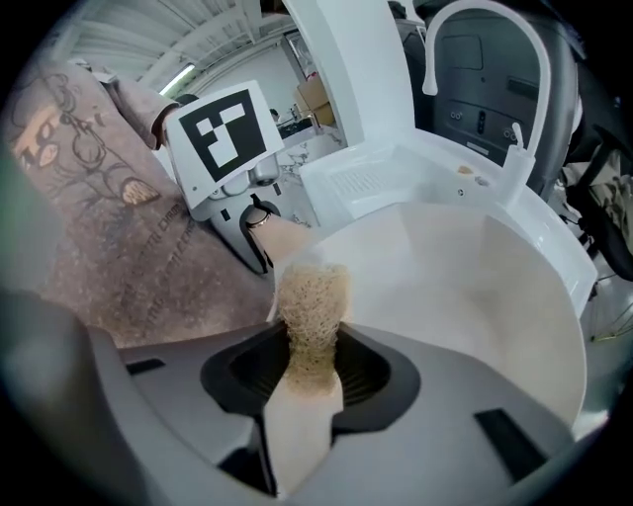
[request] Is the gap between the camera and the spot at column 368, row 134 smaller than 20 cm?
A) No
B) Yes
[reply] A
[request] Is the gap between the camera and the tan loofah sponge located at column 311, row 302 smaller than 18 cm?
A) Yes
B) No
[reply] A
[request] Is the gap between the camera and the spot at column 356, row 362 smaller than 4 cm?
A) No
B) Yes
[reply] A
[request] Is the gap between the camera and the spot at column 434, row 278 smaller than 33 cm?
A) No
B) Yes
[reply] B
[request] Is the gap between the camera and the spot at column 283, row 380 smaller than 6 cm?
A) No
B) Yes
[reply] A
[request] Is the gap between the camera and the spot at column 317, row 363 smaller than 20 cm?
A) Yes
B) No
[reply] A
